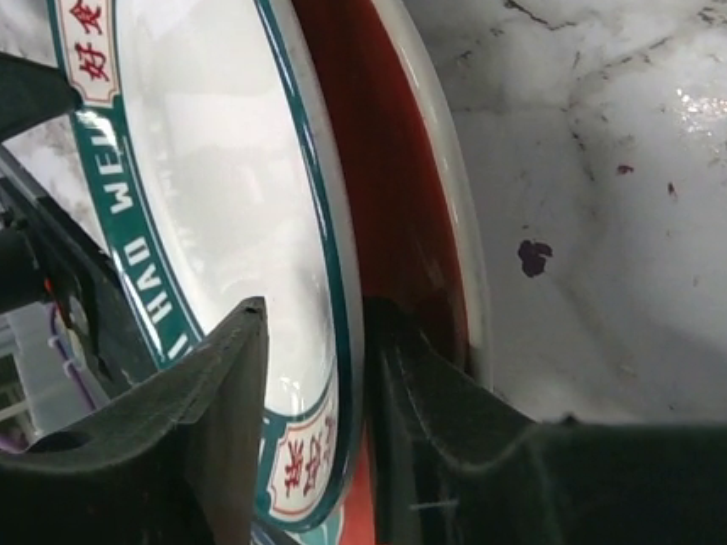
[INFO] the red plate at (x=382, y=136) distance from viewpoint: 4.6 inches
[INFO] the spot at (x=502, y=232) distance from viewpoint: 5.8 inches
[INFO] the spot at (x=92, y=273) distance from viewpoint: 16.9 inches
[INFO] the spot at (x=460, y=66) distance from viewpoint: 5.5 inches
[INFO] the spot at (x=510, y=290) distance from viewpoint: 6.0 inches
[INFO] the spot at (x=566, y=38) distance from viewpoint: 4.7 inches
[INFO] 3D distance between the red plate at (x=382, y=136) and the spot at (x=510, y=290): 2.2 inches
